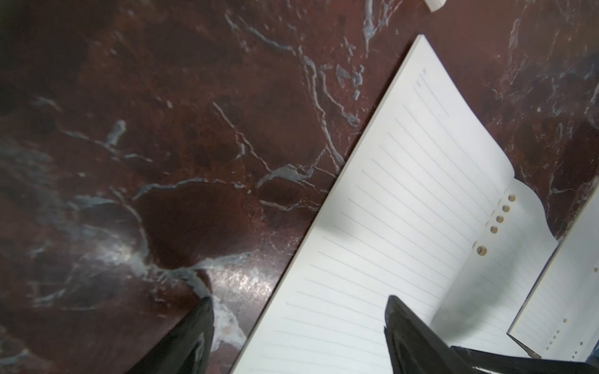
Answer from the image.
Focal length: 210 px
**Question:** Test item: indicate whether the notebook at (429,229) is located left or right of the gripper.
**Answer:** right

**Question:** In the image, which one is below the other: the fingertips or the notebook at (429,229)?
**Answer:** the fingertips

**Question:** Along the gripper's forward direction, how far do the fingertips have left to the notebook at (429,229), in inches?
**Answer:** 2.3

